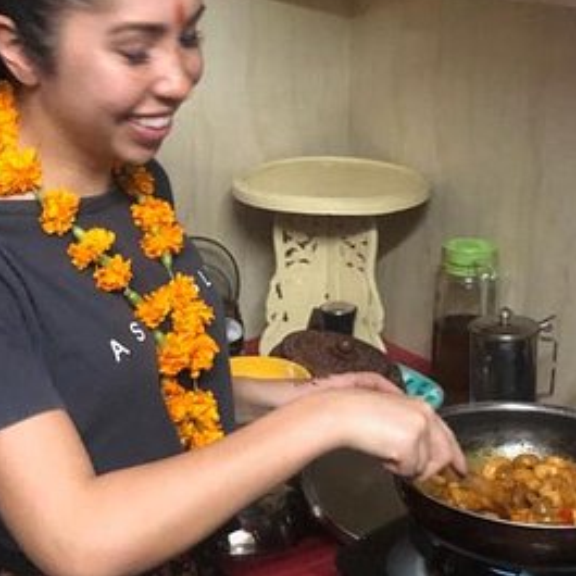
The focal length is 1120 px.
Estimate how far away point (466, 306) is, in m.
1.658
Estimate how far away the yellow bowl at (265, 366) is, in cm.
150.1
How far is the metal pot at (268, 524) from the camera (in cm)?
128.8
